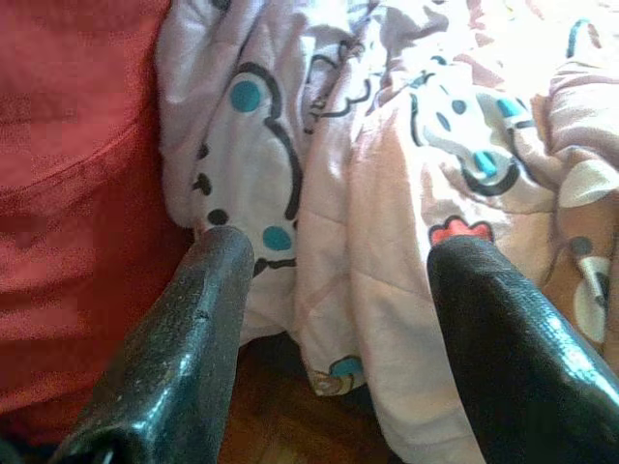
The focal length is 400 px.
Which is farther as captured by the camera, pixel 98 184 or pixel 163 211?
pixel 163 211

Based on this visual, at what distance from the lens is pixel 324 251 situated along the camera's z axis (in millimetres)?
337

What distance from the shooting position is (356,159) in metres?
0.324

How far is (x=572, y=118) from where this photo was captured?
0.344 metres

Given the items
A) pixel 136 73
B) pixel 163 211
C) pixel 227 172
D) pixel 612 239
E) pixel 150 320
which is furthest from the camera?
pixel 163 211

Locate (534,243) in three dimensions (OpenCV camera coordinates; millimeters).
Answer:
(174, 9, 300)

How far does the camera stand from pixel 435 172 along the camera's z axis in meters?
0.321

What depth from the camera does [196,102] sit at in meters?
0.338

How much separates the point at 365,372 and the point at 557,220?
0.678 ft

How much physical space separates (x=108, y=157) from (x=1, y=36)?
12.5cm

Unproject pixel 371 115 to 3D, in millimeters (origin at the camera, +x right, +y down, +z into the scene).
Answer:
(54, -101, 340)

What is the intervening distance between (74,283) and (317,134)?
0.815 feet

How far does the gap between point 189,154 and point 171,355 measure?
0.334m

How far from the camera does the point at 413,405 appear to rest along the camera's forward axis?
362mm

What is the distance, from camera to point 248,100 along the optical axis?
0.332m

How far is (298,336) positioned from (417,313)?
0.436 feet

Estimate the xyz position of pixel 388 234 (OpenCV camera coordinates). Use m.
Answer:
(0.062, 0.002, 0.312)

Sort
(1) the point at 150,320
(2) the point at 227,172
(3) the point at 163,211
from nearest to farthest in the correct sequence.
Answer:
1. (1) the point at 150,320
2. (2) the point at 227,172
3. (3) the point at 163,211

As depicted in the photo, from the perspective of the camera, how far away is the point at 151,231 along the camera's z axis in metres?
0.406

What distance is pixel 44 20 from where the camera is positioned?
21.2 cm

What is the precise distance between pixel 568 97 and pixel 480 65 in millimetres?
108

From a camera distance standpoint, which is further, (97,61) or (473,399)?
(97,61)
